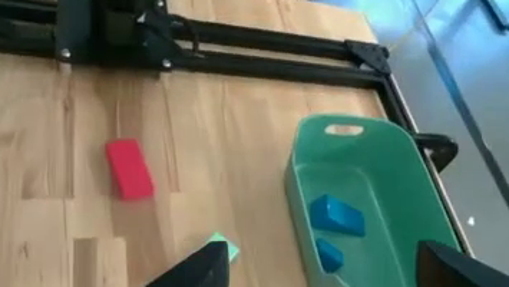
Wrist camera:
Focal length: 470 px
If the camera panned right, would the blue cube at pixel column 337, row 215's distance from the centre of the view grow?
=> no
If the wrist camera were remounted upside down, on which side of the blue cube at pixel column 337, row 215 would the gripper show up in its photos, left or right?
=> right
